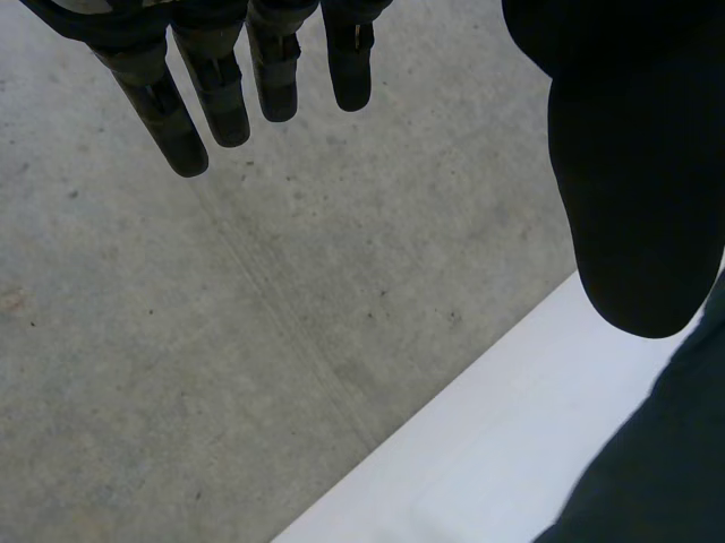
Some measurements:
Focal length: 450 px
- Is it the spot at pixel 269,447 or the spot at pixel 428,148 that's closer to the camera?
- The spot at pixel 269,447.
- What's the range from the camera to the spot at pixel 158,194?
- 57.4 cm.
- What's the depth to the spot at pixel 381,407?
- 62.4 cm.
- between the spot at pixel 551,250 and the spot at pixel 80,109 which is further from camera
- The spot at pixel 551,250.
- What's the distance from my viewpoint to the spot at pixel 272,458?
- 56.5 cm.
